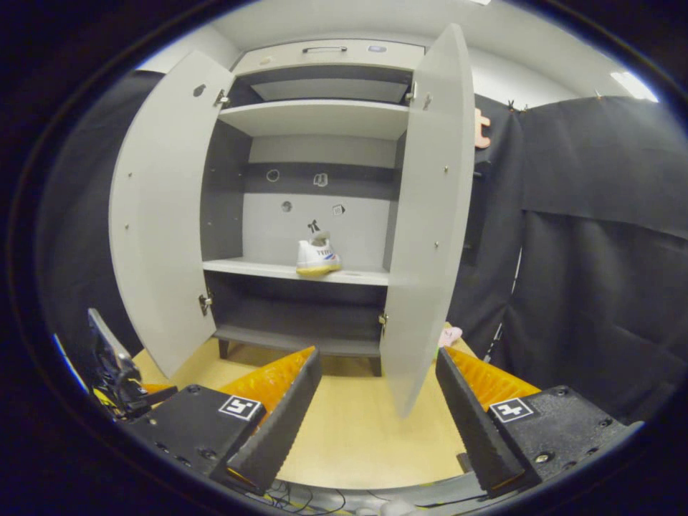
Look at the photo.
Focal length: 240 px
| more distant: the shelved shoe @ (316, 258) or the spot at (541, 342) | the spot at (541, 342) |
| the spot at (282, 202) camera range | 0.711 m |
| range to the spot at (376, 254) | 0.742 m |
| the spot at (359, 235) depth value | 0.729 m |
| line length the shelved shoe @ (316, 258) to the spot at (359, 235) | 0.317 m |
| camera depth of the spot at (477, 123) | 0.801 m |
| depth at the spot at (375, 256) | 0.746 m |
